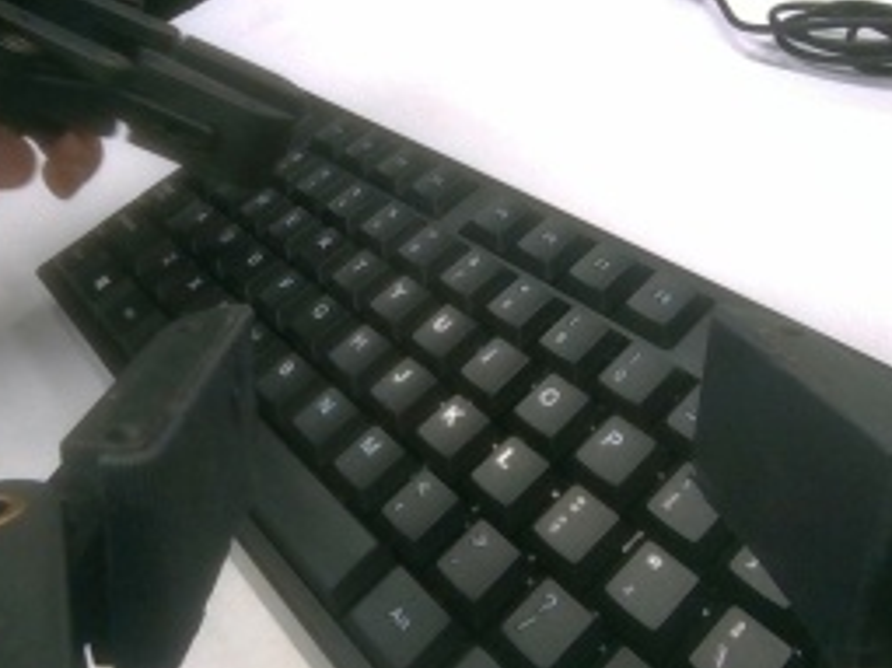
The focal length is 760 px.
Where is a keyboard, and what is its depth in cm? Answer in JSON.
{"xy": [508, 568], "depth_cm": 15.5}
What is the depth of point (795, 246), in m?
0.22
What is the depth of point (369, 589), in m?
0.16
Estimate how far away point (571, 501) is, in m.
0.16
